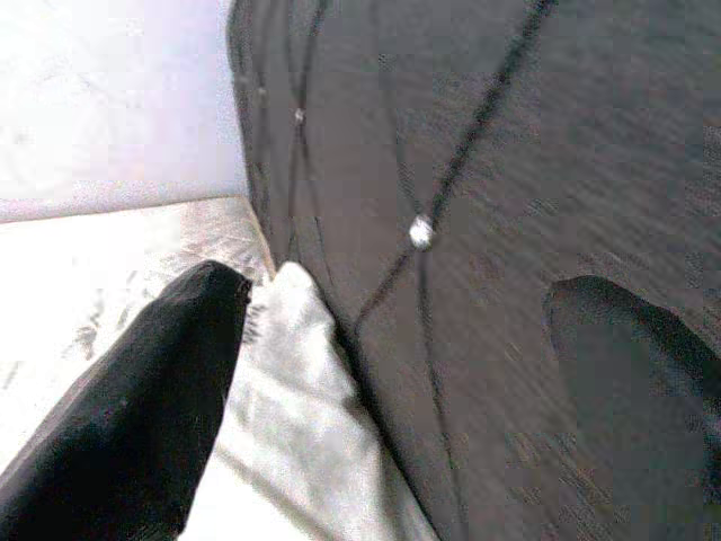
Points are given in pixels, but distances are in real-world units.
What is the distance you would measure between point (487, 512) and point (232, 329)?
202 millimetres

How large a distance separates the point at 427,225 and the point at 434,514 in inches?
7.36

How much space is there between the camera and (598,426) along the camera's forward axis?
0.084 meters

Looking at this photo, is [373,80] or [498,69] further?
[373,80]

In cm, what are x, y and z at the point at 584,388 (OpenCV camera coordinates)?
(4.3, 2.3, 8.8)

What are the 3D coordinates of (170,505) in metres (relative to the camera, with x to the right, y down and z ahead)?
(-0.027, 0.034, 0.066)

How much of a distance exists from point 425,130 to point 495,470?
171mm

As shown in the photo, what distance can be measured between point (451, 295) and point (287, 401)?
0.179 metres

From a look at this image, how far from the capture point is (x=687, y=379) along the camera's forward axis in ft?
0.206

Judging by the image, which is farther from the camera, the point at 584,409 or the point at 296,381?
the point at 296,381

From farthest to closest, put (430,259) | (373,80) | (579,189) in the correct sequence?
(373,80)
(430,259)
(579,189)

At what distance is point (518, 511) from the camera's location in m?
0.204

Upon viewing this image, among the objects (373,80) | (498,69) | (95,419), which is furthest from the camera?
(373,80)

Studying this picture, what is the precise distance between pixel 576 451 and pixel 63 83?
4.175 ft

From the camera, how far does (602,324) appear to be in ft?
0.264

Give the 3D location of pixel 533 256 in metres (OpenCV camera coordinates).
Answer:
(0.064, -0.004, 0.170)

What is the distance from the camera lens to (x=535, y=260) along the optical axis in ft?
0.555

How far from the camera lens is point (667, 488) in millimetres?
65

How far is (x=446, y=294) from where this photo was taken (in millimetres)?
240

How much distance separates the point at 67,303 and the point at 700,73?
3.069ft

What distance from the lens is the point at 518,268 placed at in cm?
17.9

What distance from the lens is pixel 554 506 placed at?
179 mm
